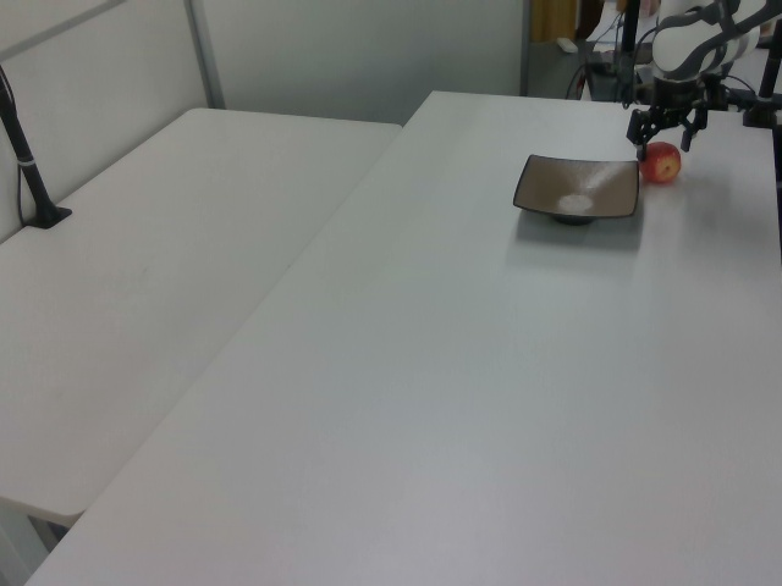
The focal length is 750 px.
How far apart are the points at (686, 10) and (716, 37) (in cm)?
15.6
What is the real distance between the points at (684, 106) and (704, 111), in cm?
7.3
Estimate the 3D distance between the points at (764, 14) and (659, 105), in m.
0.33
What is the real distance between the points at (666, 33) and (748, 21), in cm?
13.7
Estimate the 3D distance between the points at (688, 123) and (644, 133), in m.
0.08
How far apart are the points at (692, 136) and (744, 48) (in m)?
0.26
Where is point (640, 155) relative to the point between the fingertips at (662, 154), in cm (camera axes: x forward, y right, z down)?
-1.9, -4.9, 0.6
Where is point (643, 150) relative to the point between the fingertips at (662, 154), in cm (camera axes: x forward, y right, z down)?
-2.6, -4.7, -0.2
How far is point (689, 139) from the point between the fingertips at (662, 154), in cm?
5.5
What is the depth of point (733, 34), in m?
1.08
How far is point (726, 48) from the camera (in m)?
1.17
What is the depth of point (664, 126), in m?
1.40
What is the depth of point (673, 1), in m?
1.24
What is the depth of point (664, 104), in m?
1.36
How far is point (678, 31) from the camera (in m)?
1.15
